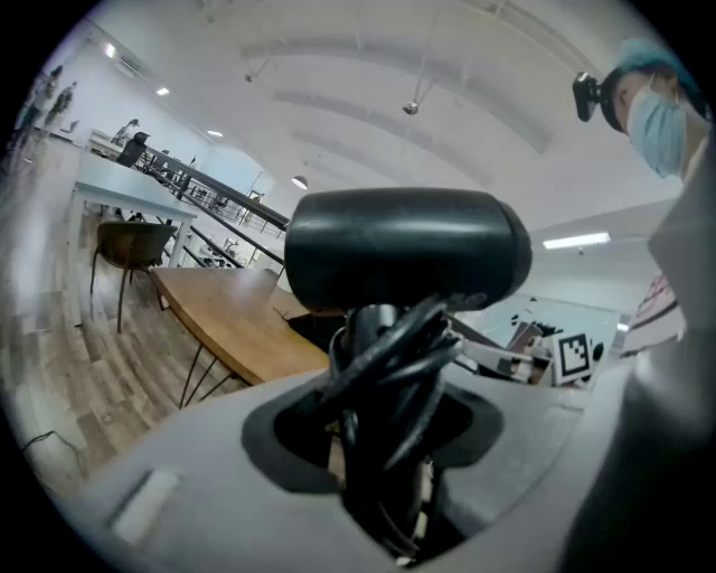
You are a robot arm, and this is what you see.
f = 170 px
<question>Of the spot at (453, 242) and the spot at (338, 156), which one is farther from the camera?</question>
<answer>spot at (338, 156)</answer>
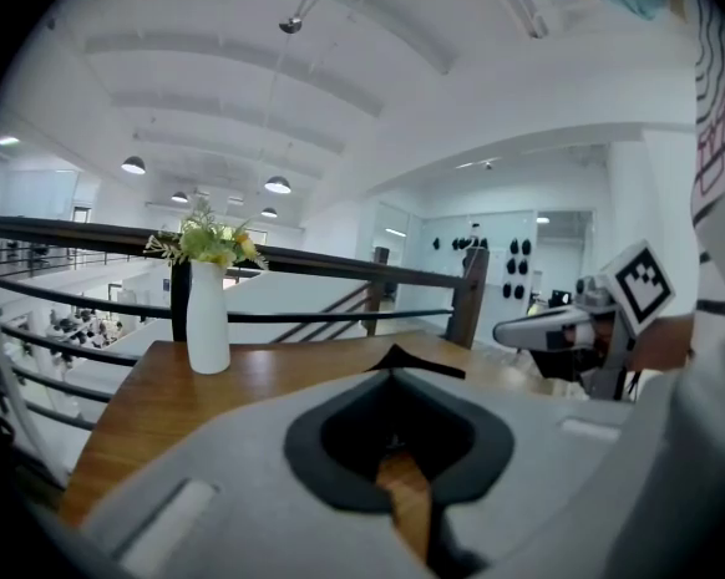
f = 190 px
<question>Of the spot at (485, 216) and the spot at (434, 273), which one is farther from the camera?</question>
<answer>spot at (485, 216)</answer>
